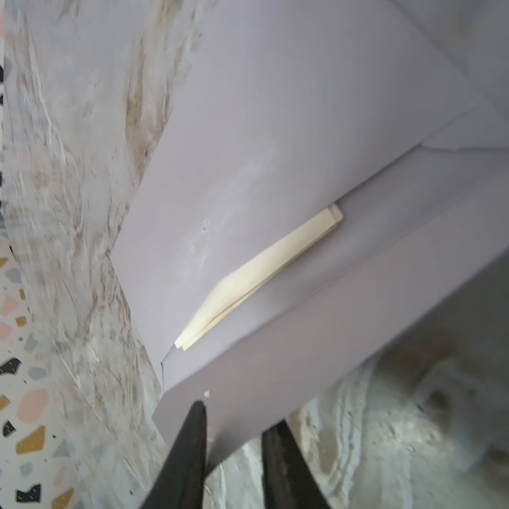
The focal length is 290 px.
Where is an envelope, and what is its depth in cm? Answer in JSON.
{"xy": [273, 132], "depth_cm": 10.8}
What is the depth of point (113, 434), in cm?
32.2
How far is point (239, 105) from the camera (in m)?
0.118
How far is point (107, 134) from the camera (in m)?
0.209
